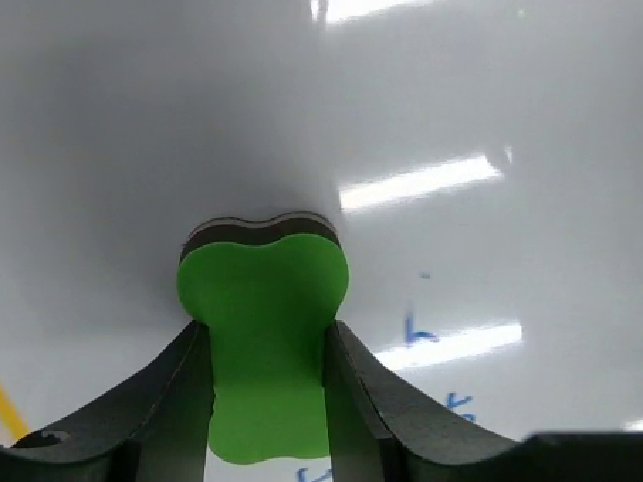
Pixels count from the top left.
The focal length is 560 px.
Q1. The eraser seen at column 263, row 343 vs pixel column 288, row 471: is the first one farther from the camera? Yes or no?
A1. No

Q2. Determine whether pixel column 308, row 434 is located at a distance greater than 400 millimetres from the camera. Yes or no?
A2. No

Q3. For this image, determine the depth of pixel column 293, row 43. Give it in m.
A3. Roughly 0.128 metres from the viewpoint.

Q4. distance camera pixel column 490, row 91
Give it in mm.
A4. That's 139 millimetres.

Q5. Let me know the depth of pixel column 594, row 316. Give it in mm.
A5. Somewhere near 174 millimetres.

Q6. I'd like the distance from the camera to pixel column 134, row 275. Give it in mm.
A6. Its depth is about 150 millimetres.

